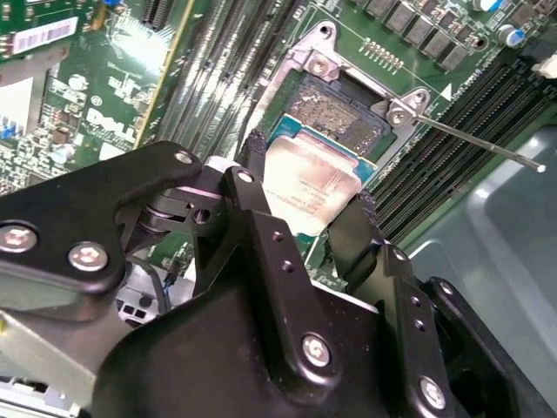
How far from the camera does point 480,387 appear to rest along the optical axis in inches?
3.39

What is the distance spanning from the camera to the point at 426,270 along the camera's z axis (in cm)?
20.3

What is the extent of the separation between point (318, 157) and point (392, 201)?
0.276 feet

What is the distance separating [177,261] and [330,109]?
0.150 meters

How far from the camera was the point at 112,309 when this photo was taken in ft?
0.216

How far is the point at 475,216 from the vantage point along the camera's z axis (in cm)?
19.0

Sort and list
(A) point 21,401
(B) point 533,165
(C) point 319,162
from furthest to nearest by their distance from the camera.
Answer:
(A) point 21,401 > (C) point 319,162 > (B) point 533,165

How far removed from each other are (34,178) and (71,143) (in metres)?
0.041

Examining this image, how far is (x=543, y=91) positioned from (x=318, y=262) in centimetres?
15.2

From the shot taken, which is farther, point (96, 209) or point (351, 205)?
point (351, 205)

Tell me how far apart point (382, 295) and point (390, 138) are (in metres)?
0.107

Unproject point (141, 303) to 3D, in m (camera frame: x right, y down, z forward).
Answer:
(-0.115, 0.082, 0.292)

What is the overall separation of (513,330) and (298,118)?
0.134 metres

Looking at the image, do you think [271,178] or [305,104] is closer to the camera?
[271,178]

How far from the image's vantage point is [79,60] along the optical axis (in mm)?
166

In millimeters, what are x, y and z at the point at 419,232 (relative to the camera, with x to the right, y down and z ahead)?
(89, 16, 215)

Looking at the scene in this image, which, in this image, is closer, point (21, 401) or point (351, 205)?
point (351, 205)

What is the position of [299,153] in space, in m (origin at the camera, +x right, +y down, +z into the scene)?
(0.009, -0.021, 0.137)

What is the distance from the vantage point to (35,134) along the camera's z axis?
192 millimetres

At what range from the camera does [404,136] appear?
7.02 inches

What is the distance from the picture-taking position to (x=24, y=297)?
0.182 feet

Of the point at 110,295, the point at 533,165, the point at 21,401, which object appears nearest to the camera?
the point at 110,295

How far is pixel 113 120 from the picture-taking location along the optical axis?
0.604 ft
